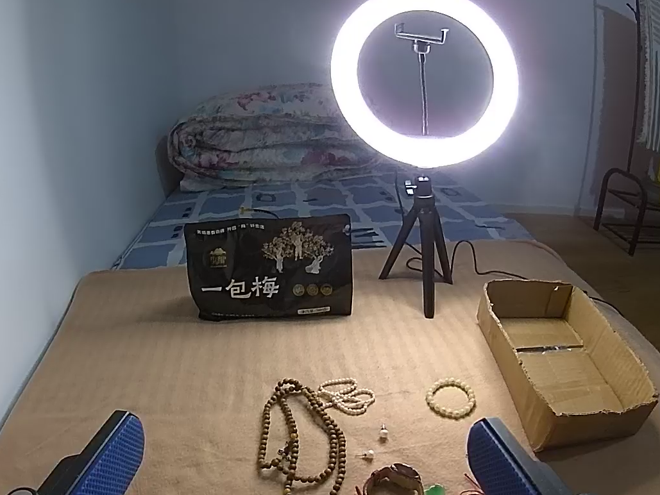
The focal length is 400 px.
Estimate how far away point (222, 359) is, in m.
0.51
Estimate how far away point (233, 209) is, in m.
1.07
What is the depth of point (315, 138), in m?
1.22
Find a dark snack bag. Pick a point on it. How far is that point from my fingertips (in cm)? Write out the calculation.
Where the fingertips would meet: pixel (300, 408), depth ≈ 13.1 cm
Dark snack bag: pixel (244, 267), depth ≈ 56.1 cm
Forward = object depth - fingertip depth = 56.1 - 13.1 = 43.0 cm
Right of the fingertips ≈ -8.1 cm
Down from the fingertips ≈ -9.0 cm
Distance = √(forward² + right² + down²) = √(43.0² + (-8.1)² + (-9.0)²) = 44.7 cm
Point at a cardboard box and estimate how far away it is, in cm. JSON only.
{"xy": [576, 382], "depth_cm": 41.6}
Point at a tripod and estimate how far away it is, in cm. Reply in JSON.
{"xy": [423, 211], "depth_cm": 56.1}
